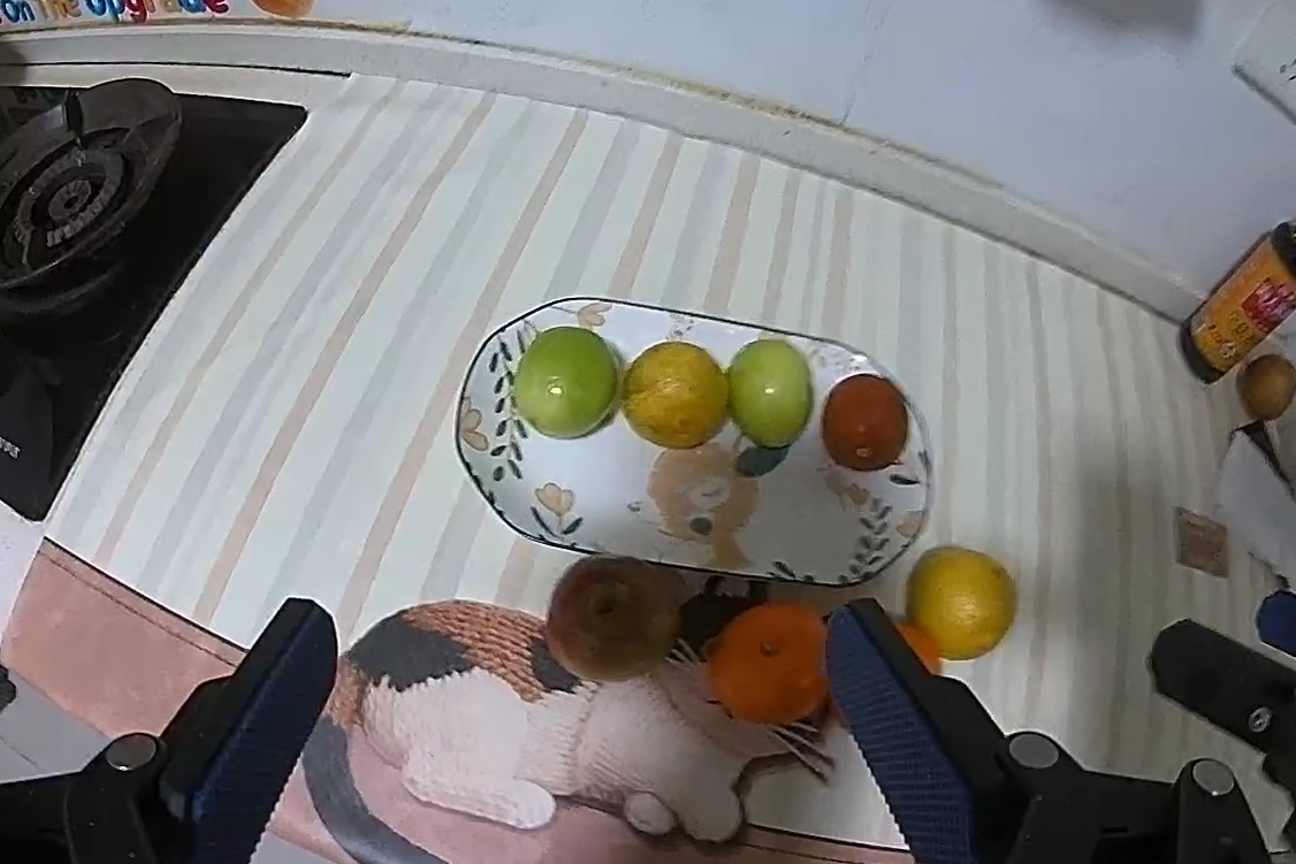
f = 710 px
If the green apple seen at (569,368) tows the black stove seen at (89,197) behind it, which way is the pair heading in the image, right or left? Right
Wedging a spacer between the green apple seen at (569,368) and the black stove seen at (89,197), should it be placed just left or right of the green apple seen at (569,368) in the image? Left
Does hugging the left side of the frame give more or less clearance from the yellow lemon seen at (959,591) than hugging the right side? More
